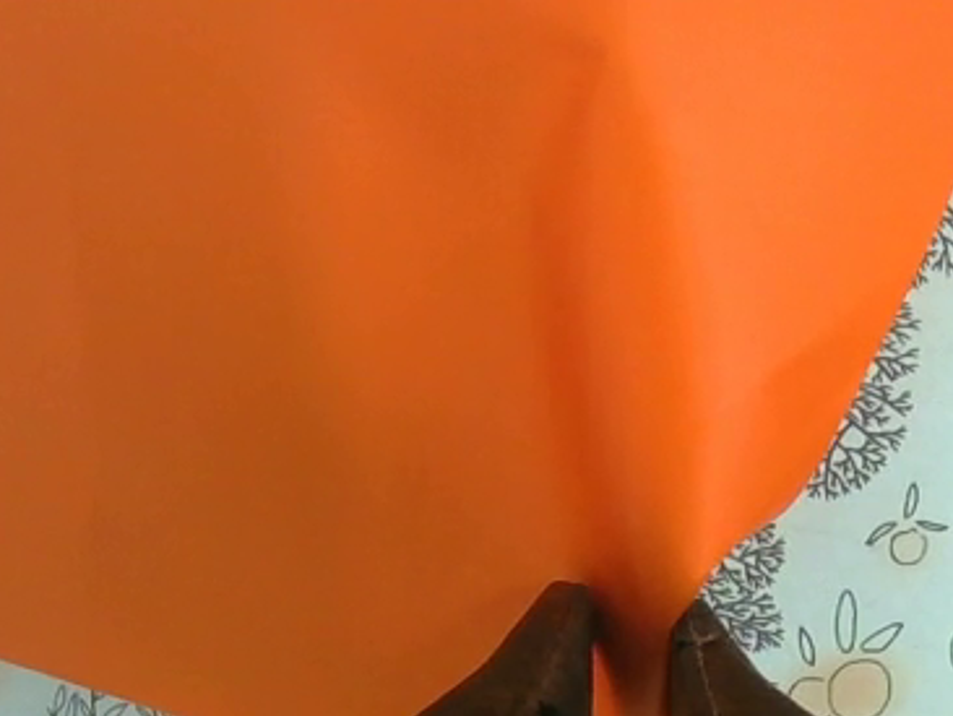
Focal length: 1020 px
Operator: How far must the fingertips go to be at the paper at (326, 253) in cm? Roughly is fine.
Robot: 7
